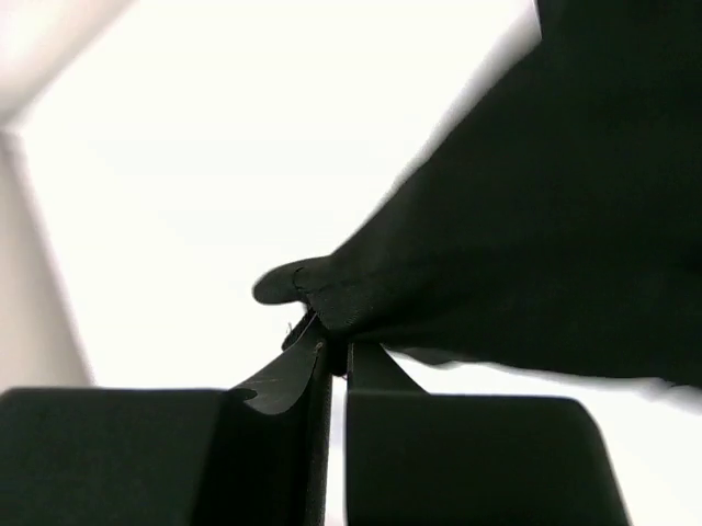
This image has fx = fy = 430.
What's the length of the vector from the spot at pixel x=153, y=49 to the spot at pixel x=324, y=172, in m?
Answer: 0.306 metres.
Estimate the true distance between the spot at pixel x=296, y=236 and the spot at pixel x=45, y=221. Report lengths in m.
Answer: 0.533 metres.
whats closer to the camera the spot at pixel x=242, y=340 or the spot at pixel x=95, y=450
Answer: The spot at pixel x=95, y=450.
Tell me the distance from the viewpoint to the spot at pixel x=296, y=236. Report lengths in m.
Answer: 0.472 metres.
